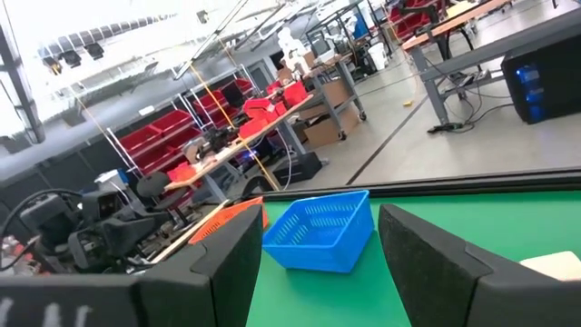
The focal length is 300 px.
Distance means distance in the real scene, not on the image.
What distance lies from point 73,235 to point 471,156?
7.554 ft

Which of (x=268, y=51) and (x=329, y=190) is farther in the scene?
(x=268, y=51)

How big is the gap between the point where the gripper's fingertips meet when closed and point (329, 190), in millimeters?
481

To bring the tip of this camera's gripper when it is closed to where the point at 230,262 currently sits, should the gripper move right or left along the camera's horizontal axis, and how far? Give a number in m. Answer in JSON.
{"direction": "left", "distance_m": 0.025}

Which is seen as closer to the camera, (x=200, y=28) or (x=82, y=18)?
(x=82, y=18)

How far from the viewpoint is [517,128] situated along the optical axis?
81.59 inches

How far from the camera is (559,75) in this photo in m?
1.802

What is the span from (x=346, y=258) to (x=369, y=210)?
0.080 metres

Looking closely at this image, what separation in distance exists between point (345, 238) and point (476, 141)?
2313 millimetres

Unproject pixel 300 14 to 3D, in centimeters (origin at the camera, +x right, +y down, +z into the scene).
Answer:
(14.8, -253.6, 489.8)

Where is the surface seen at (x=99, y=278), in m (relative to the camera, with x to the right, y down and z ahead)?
(-0.023, 0.014, 0.035)

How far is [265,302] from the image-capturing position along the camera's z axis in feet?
1.323

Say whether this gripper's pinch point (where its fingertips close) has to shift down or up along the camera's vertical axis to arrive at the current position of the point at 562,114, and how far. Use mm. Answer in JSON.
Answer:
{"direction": "up", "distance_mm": 347}

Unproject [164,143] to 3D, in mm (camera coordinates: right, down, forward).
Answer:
(-1689, -281, 3898)

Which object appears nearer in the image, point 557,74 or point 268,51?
point 557,74

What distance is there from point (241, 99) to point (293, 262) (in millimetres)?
4020

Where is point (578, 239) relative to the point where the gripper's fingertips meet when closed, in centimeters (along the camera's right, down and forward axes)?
(24.2, 4.7, 14.6)

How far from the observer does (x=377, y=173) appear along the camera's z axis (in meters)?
2.602

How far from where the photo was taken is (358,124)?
4.229m

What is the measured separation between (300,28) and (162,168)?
10.655 ft

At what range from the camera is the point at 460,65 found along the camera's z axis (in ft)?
7.796

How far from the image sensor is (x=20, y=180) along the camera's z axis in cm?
356.6

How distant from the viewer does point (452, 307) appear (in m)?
0.064

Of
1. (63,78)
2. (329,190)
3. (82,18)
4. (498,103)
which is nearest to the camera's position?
(329,190)

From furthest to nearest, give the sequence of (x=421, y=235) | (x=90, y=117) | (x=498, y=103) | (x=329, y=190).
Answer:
(x=90, y=117) → (x=498, y=103) → (x=329, y=190) → (x=421, y=235)

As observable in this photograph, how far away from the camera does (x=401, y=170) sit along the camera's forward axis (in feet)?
7.942

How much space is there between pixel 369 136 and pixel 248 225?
364.5 centimetres
